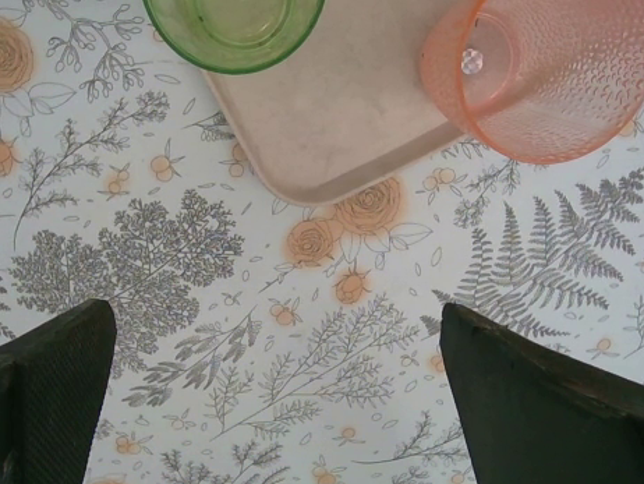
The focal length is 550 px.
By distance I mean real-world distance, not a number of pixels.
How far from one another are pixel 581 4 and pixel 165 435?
1.115 feet

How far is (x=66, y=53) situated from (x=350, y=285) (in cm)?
21.1

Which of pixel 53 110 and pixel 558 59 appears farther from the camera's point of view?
pixel 53 110

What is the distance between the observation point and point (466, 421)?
0.13 meters

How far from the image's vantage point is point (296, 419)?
1.212 ft

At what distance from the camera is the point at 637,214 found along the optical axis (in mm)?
347

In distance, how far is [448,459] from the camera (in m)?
0.39

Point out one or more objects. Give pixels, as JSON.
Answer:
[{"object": "orange-pink glass", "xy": [555, 55]}]

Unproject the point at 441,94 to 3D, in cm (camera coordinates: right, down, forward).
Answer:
(5.3, -6.6, 25.0)

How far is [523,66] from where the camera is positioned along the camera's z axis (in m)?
0.30

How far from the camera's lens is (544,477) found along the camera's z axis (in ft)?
0.31

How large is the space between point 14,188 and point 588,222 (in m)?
0.34

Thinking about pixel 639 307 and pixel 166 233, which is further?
pixel 639 307

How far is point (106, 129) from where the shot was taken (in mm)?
298

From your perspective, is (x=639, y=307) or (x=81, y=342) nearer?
(x=81, y=342)

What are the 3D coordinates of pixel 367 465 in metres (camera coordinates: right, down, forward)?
(0.031, 0.157, 0.387)

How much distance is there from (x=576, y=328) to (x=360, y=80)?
0.21m

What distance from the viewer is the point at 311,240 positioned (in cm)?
33.1
